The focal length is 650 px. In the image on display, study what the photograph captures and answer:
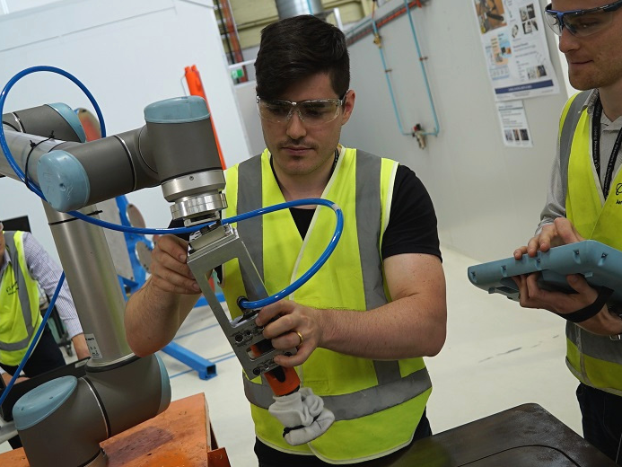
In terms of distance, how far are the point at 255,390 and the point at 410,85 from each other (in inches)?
155

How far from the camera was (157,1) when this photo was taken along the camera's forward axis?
5168 mm

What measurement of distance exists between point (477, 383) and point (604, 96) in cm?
203

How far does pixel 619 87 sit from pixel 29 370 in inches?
115

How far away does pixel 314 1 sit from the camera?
8188mm

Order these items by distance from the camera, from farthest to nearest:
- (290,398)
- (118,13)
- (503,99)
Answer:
(118,13) > (503,99) > (290,398)

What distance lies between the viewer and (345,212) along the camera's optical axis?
3.88 ft

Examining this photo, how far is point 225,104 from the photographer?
215 inches

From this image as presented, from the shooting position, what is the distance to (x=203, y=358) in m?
4.08

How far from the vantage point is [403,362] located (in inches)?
46.0

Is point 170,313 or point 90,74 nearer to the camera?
point 170,313

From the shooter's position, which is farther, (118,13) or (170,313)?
(118,13)

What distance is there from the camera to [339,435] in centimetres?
113

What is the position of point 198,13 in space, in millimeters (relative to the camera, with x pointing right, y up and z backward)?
(-947, 1853, -5479)

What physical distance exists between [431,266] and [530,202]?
2538mm

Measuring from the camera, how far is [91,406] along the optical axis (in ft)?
4.31

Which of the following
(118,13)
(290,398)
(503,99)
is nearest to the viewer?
(290,398)

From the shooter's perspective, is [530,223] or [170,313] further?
[530,223]

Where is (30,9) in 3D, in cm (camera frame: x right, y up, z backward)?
(-218, 175, -508)

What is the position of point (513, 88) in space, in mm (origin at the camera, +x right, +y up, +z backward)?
(1032, 737, -3280)

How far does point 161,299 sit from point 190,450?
47 cm

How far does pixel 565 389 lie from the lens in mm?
2734

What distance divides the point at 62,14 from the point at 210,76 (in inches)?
48.1
